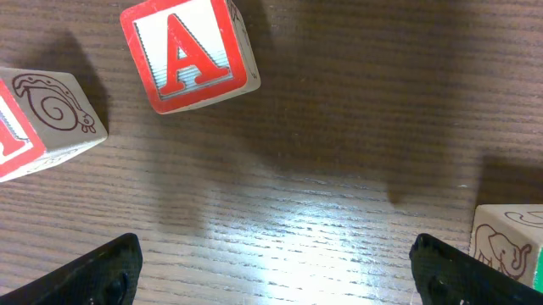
### Operator question: how far should I jog the arm left/right and up/down to center on the snail block at pixel (51, 111) in mm? Digits only. Use signs: + is left and up.
75, 44

### Based on the wrist camera, what up or down move of the end effector aligns it with the elephant block at pixel (508, 246) in mm? Digits only. Use signs: + is up.
5

### Approach-axis distance from fingertips to the snail block at pixel (51, 111), please. Use mm. Digits only.
19

